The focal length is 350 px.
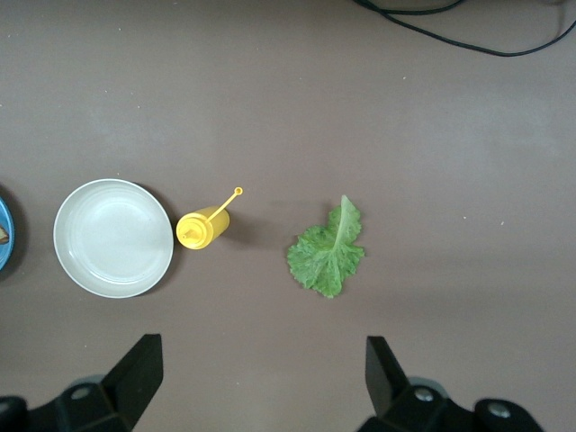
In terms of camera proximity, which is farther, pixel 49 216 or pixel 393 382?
pixel 49 216

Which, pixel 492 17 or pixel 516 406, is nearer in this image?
pixel 516 406

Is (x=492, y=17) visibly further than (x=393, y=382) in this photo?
Yes

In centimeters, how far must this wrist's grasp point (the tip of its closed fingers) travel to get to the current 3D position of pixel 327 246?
41.2

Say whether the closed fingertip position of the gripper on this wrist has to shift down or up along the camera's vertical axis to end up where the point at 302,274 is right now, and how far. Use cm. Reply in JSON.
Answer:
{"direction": "down", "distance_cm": 3.4}

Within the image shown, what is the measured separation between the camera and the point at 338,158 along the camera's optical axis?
22.48 inches

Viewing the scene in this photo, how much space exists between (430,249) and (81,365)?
0.646 metres

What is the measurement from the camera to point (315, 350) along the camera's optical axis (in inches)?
23.96

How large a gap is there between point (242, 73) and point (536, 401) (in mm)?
761

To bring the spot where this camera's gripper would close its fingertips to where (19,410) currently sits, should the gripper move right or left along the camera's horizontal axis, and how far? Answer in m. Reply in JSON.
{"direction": "left", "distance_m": 0.067}

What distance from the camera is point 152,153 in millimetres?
573

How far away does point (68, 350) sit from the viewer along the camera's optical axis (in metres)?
0.614

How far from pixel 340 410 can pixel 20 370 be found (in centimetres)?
57.9

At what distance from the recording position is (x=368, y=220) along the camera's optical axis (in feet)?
1.910

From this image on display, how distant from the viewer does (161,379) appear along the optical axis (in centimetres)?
14.7

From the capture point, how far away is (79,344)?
0.612 m

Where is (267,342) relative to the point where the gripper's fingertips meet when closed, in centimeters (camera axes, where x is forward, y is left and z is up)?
(44.4, 2.9, -15.9)

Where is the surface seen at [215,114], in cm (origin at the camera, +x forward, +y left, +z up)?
(56.5, 12.1, 16.7)

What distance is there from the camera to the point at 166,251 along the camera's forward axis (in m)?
0.574

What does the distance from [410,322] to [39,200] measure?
66.8cm

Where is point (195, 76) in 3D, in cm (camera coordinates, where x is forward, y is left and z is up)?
(55.8, 15.2, 22.8)

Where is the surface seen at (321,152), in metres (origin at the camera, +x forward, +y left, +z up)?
(0.570, -0.051, 0.106)

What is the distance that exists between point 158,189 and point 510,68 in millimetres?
603

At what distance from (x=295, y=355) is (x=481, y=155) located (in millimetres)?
461

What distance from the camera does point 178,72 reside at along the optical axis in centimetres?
55.7
